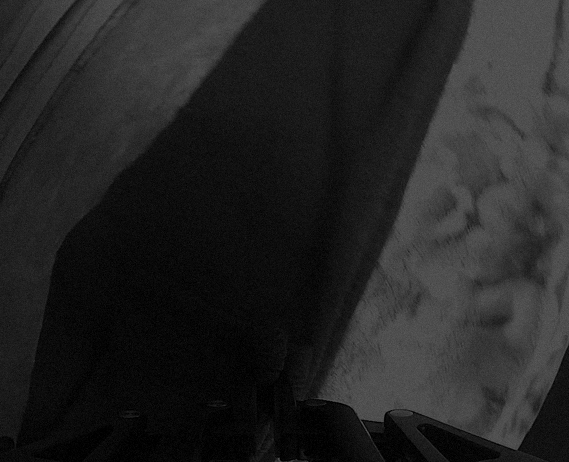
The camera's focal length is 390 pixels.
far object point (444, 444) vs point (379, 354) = point (379, 354)
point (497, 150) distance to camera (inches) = 8.0
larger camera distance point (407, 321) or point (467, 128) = point (467, 128)
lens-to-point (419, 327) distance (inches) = 7.2
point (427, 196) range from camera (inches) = 8.1
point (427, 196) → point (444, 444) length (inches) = 6.2
